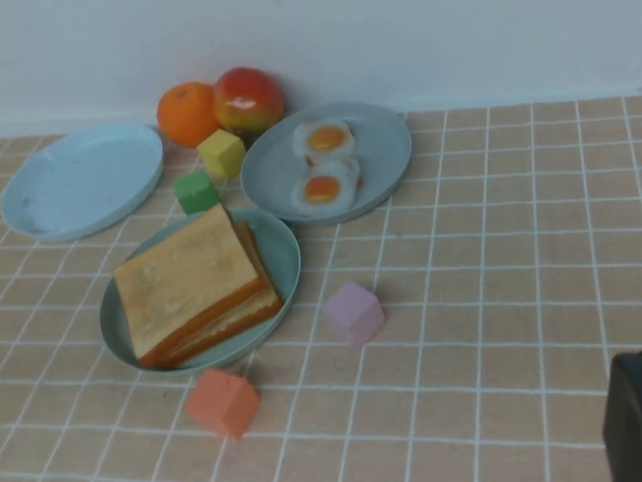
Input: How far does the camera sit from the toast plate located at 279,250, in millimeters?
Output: I'd estimate 583 mm.
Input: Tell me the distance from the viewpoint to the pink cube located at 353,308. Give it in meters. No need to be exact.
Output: About 0.49 m.
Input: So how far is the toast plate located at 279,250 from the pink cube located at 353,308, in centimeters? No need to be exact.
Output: 14 cm or so.
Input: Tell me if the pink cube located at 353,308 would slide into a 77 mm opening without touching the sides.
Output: Yes
